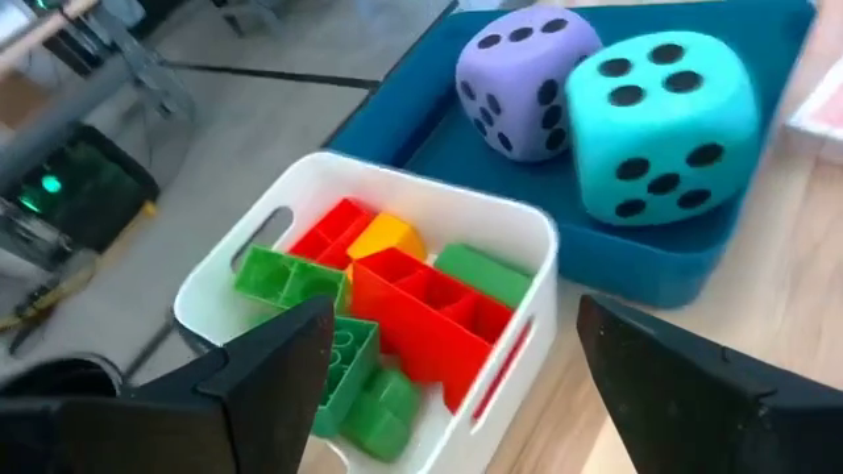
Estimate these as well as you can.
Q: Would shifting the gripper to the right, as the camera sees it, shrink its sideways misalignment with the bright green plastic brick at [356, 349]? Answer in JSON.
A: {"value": "no"}
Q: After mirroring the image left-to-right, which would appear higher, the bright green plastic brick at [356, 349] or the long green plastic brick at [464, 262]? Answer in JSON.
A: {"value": "the long green plastic brick"}
